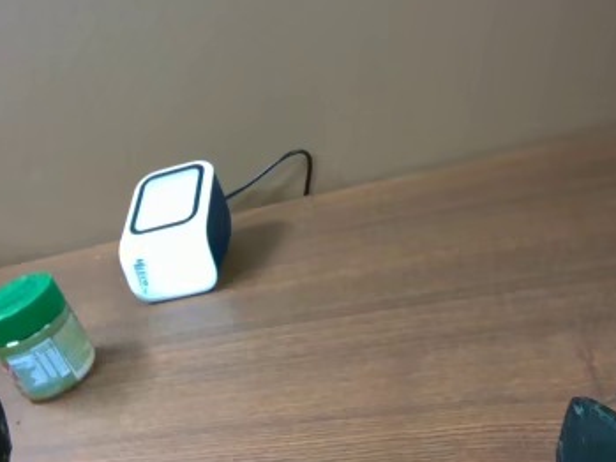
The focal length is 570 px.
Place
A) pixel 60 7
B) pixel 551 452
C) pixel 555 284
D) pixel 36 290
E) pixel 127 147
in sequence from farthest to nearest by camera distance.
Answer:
1. pixel 127 147
2. pixel 60 7
3. pixel 36 290
4. pixel 555 284
5. pixel 551 452

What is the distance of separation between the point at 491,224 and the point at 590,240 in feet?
0.26

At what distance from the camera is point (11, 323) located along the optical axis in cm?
41.6

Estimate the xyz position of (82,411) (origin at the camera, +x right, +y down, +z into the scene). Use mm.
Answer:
(-169, 135, 424)

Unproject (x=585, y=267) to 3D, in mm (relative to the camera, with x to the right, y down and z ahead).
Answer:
(191, 25, 402)

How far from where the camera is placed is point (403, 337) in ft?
1.29

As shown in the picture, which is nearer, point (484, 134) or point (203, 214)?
point (203, 214)

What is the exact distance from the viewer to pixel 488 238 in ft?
1.53

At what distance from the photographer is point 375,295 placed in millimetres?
444

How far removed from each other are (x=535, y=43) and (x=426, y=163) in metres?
0.16

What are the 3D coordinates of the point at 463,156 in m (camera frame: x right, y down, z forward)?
(0.165, -0.080, 0.615)

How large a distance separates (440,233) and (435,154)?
152 mm

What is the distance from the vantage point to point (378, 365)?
37.6cm

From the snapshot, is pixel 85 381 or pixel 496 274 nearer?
pixel 496 274

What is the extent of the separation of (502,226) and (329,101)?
0.744ft

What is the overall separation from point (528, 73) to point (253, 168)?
0.993ft

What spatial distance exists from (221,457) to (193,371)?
94mm

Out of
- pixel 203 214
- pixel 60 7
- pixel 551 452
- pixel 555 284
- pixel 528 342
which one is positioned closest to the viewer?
pixel 551 452

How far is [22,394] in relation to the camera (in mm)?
470

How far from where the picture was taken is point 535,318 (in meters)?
0.37

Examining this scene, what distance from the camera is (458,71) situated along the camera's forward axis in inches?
22.45

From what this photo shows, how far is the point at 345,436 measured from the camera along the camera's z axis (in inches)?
13.13
